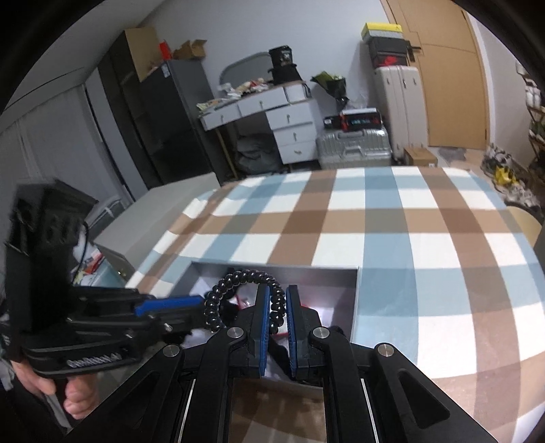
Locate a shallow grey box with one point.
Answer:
[354, 290]

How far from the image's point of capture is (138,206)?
62.3cm

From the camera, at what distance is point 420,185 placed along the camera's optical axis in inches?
12.51

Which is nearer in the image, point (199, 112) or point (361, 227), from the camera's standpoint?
point (361, 227)

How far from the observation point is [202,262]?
8.62 inches

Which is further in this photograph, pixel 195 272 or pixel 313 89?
pixel 313 89

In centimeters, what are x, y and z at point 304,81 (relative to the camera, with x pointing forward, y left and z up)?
(127.9, -20.1, 119.2)

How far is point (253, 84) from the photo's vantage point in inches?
54.04

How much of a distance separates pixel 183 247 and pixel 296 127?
135.7 centimetres

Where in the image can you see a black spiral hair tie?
(245,278)

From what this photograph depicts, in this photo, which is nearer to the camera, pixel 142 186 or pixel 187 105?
pixel 187 105

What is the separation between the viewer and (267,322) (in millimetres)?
90

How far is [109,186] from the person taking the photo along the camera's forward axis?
237.4cm

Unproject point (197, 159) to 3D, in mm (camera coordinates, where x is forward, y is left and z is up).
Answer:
(1817, 775, 745)

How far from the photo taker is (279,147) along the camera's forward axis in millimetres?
1560

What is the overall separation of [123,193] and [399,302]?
11.609ft

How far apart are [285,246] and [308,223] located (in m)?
0.057

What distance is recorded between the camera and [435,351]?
124 millimetres

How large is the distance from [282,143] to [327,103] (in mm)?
577
